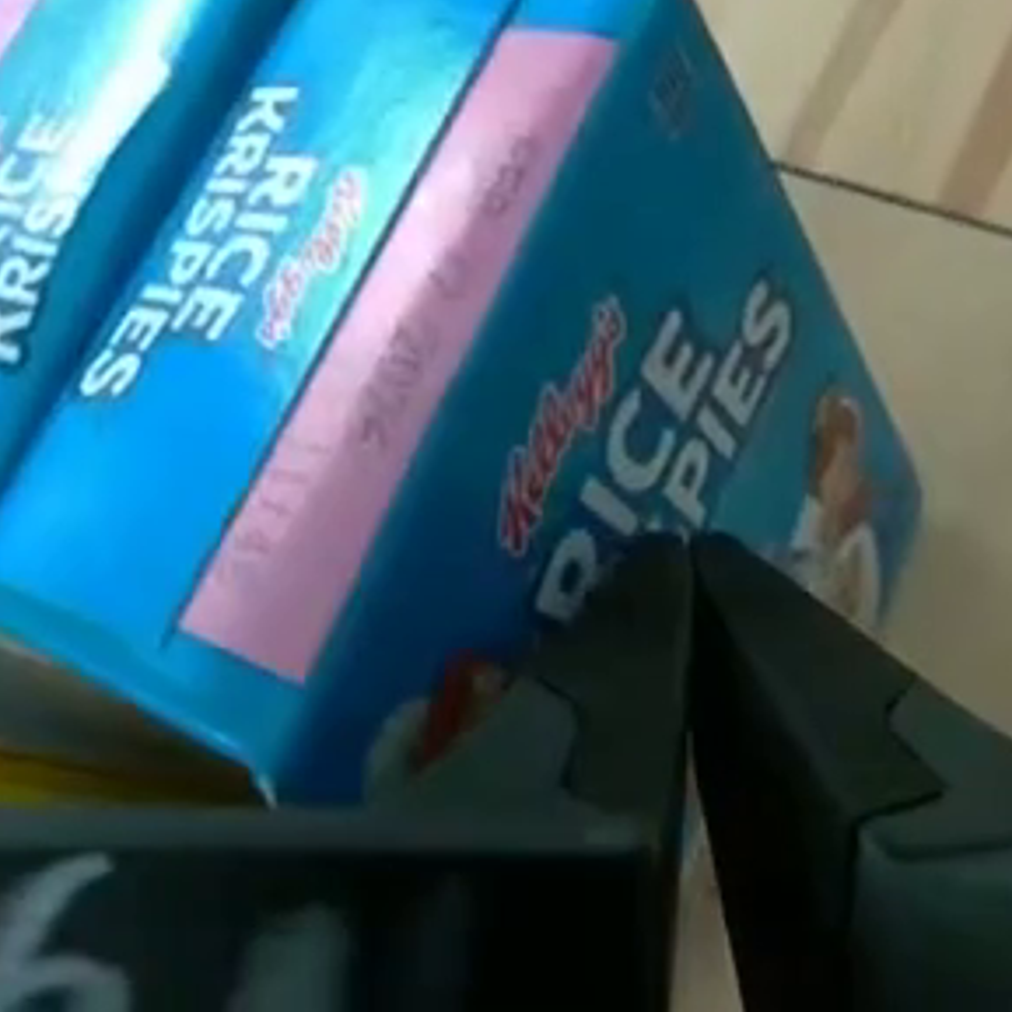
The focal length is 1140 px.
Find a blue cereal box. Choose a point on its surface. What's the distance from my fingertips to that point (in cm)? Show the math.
Where the fingertips would meet: at (697, 590), depth: about 11.0 cm
Blue cereal box: at (470, 351), depth: about 8.5 cm
Ahead = object depth - fingertip depth = 8.5 - 11.0 = -2.5 cm
Right of the fingertips: about -1.9 cm
Down from the fingertips: about -2.2 cm
Straight-line distance = sqrt(ahead^2 + right^2 + down^2) = sqrt((-2.5)^2 + (-1.9)^2 + (-2.2)^2) = 3.8 cm
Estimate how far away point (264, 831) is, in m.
0.035
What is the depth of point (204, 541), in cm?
8.4
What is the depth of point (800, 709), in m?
0.070
